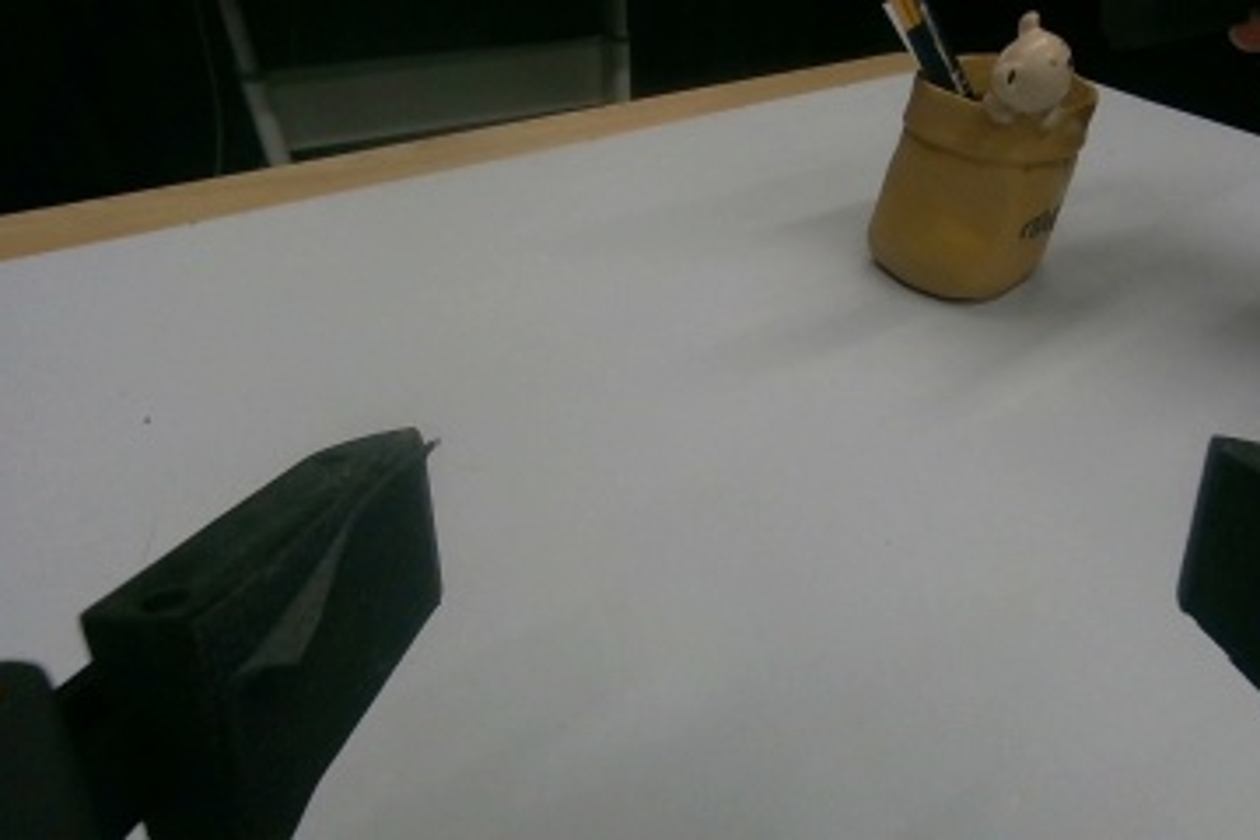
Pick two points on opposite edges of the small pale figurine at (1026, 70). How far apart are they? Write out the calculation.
Real size: about 2.7 cm
Opposite edges: (1000, 59), (1070, 90)
Size in the image = sqrt((1070 - 1000)^2 + (90 - 59)^2) = 77 px
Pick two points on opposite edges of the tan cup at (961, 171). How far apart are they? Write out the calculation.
Real size: about 6.9 cm
Opposite edges: (896, 150), (1059, 204)
Size in the image = sqrt((1059 - 896)^2 + (204 - 150)^2) = 172 px
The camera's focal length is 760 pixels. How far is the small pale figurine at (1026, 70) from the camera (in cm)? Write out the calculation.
Depth = focal length * real size / size in the image = 760 * 2.7 / 77 = 26.6 cm
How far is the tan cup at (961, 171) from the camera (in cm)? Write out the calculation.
Depth = focal length * real size / size in the image = 760 * 6.9 / 172 = 30.5 cm
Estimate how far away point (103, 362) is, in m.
0.255
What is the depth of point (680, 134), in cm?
45.0
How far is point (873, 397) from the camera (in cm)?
27.0
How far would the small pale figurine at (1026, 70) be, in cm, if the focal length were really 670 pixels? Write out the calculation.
Depth = focal length * real size / size in the image = 670 * 2.7 / 77 = 23.5 cm
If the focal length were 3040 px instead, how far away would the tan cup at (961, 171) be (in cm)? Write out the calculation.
Depth = focal length * real size / size in the image = 3040 * 6.9 / 172 = 122.0 cm
